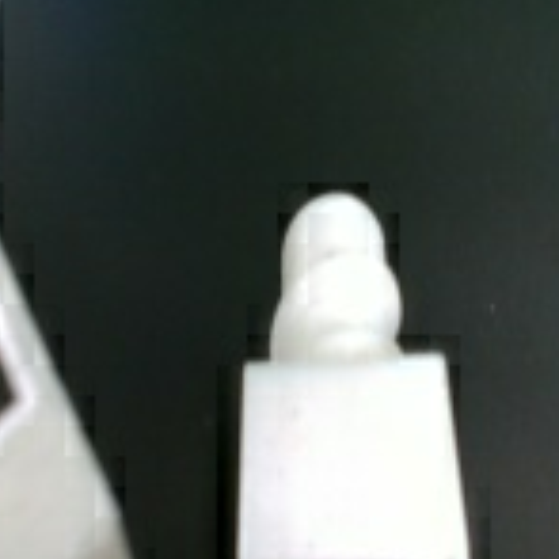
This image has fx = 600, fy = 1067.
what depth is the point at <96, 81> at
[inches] It's roughly 7.0 in from the lens.
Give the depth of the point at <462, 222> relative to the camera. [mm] Somewhere near 150 mm.
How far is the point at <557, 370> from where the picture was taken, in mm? It's about 132 mm away.
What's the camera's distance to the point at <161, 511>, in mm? Approximately 123 mm.
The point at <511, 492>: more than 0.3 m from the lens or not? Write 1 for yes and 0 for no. 0
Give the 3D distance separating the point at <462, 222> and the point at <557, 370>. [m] Straight line: 0.032 m.
